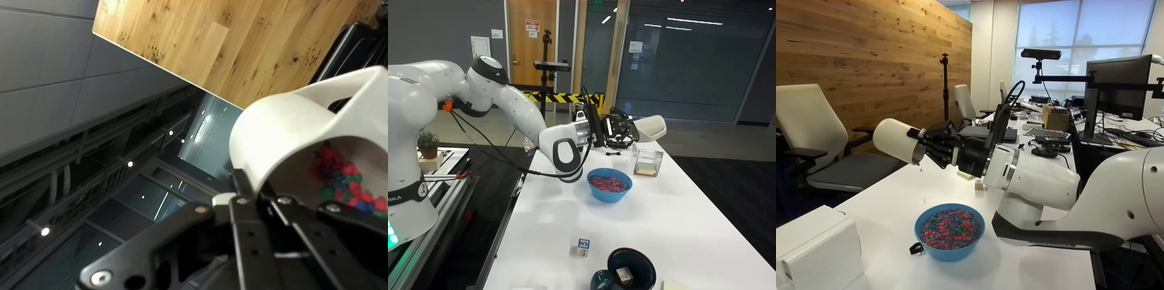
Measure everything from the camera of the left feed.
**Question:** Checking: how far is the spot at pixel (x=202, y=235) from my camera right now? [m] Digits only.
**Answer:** 0.12

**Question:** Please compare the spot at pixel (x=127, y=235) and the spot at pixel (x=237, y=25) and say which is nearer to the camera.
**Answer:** spot at pixel (x=237, y=25)

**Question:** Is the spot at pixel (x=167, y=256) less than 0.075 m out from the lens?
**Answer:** No.

